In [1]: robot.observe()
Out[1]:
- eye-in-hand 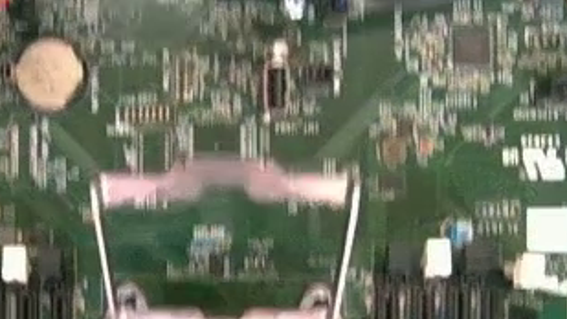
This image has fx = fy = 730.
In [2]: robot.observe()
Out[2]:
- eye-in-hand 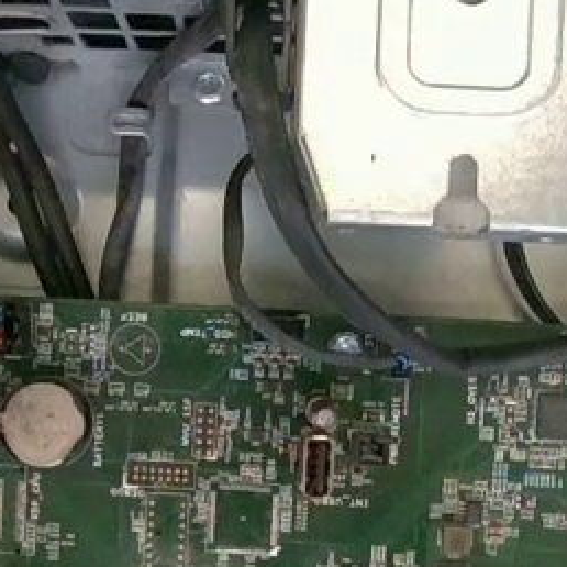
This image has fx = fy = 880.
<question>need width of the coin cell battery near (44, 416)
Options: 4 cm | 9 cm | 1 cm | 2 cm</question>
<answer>2 cm</answer>
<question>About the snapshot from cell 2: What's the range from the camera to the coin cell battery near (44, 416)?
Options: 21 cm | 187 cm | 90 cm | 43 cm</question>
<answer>21 cm</answer>
